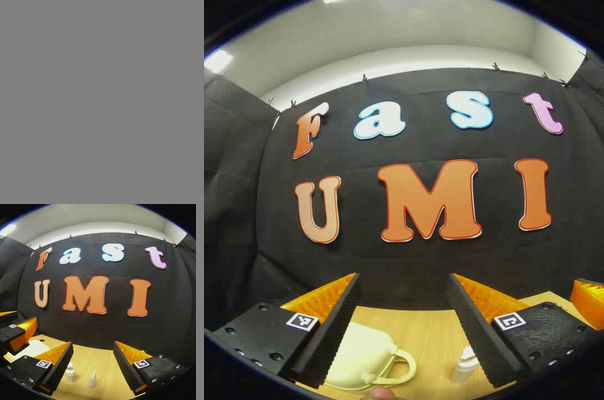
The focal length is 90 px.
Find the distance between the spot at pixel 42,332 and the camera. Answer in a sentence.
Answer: From where the picture was taken, the spot at pixel 42,332 is about 78.3 cm away.
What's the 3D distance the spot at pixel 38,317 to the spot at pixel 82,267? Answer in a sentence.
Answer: distance from the spot at pixel 38,317 to the spot at pixel 82,267 is roughly 73.4 cm
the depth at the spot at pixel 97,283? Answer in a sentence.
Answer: The spot at pixel 97,283 lies at roughly 64.2 cm from the camera.
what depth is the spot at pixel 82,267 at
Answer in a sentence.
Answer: The estimated depth of the spot at pixel 82,267 from the camera is 67.4 cm.
